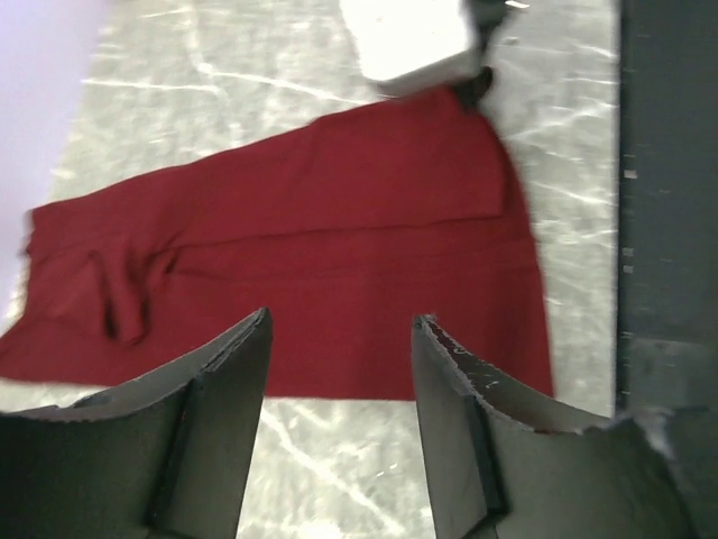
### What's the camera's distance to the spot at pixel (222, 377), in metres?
0.099

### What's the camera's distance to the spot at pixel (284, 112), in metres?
0.442

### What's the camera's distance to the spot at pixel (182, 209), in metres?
0.458

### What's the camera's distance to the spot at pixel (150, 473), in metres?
0.066

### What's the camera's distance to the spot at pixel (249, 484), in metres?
0.344

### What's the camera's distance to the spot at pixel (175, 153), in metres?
0.507

